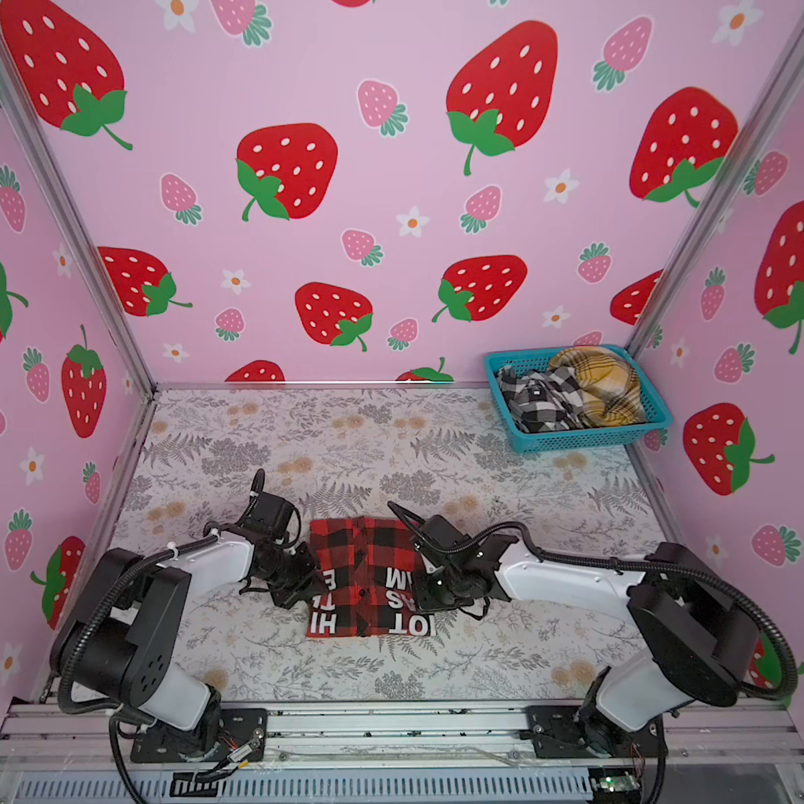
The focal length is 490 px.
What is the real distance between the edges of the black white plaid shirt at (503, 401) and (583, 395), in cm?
20.1
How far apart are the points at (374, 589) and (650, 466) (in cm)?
73.5
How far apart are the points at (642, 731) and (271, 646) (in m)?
0.601
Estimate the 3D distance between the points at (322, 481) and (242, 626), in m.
0.333
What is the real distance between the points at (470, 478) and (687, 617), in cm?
61.8
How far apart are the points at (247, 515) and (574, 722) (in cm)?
60.3
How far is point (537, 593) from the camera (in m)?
0.591
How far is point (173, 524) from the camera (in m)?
0.993
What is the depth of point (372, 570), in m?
0.881
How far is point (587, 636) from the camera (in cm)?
85.2
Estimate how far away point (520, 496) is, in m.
1.034
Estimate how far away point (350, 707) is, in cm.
78.5
